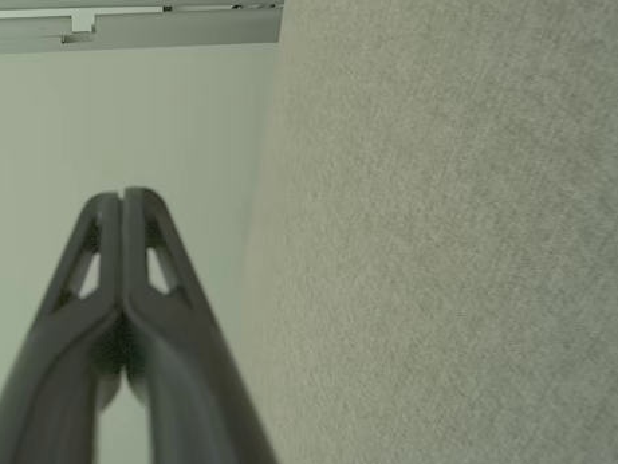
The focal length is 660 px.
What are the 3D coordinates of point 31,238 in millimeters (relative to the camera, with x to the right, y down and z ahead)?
(-339, 13, 789)

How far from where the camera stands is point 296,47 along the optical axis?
1.241 ft

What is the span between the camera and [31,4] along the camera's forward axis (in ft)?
2.00

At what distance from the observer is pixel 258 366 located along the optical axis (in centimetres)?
48.8

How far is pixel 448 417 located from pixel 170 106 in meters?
0.57

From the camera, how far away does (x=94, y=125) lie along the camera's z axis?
28.66 inches

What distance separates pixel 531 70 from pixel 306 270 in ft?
0.63

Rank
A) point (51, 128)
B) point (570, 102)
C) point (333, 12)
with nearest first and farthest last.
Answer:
1. point (570, 102)
2. point (333, 12)
3. point (51, 128)

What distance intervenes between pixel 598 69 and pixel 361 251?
0.462 ft

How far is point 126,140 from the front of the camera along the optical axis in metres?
0.76

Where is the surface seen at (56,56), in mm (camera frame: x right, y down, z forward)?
(-259, -185, 658)

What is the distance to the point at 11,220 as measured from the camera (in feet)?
2.50

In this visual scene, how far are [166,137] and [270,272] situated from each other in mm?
380

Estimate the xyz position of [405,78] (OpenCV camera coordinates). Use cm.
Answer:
(3.4, -5.6, 25.8)

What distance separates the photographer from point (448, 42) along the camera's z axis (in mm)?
232

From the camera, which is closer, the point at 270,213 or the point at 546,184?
the point at 546,184

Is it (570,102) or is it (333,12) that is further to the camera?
(333,12)

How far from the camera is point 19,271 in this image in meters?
0.81

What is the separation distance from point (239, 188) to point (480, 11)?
65.9cm

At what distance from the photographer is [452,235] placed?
0.24 m

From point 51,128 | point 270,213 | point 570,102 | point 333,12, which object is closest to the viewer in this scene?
point 570,102

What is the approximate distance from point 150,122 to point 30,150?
0.15 meters
